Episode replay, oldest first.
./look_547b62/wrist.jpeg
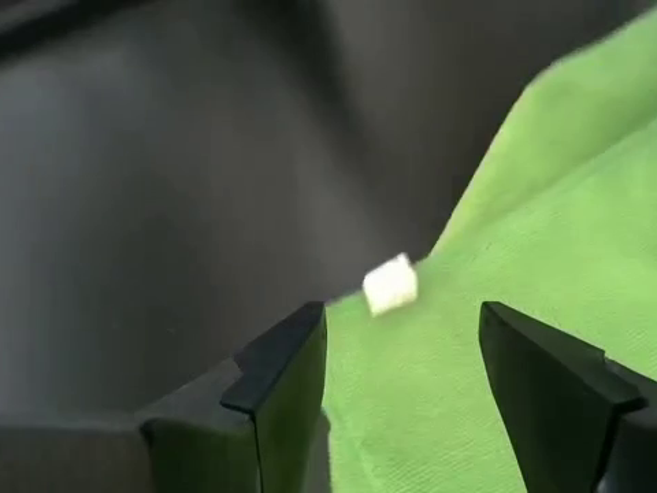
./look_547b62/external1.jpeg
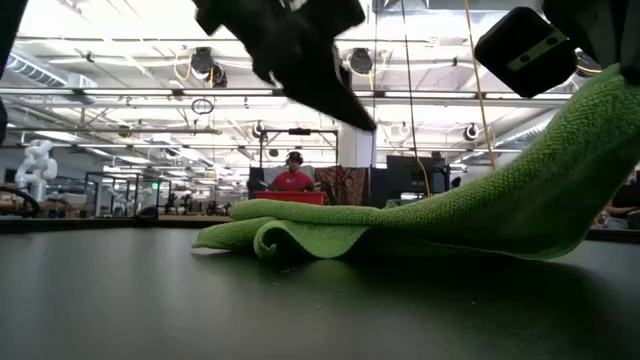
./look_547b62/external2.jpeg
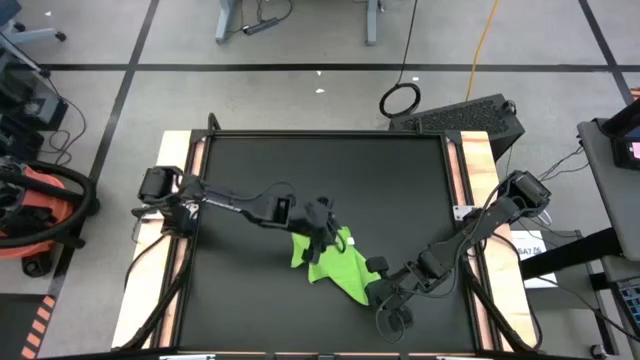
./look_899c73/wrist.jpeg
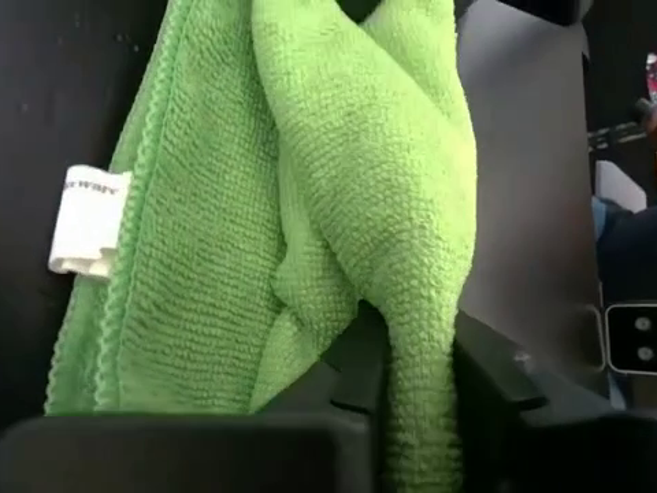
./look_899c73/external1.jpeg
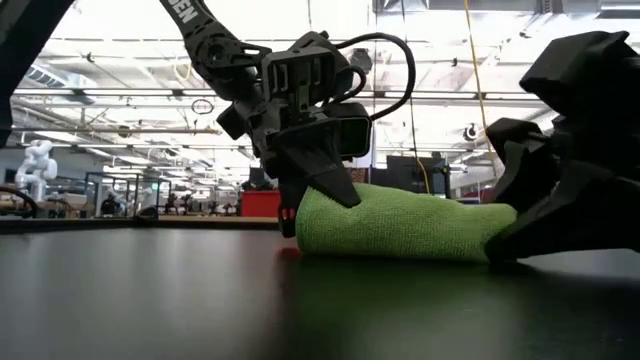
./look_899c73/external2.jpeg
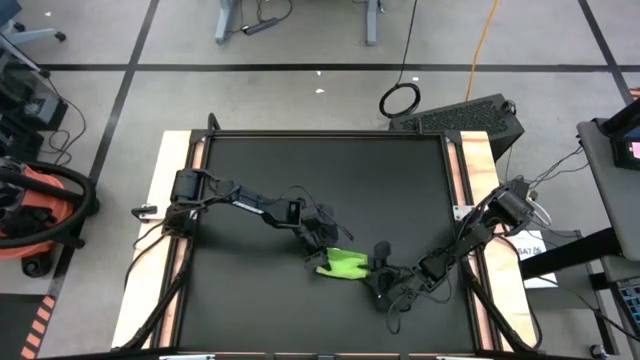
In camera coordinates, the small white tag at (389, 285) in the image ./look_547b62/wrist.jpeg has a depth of 21 cm.
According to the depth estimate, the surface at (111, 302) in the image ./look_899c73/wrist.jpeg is 10 cm from the camera.
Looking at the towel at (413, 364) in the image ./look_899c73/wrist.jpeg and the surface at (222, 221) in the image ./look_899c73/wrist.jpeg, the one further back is the surface at (222, 221) in the image ./look_899c73/wrist.jpeg.
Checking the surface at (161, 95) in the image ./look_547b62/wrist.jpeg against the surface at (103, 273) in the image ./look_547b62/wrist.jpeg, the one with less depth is the surface at (103, 273) in the image ./look_547b62/wrist.jpeg.
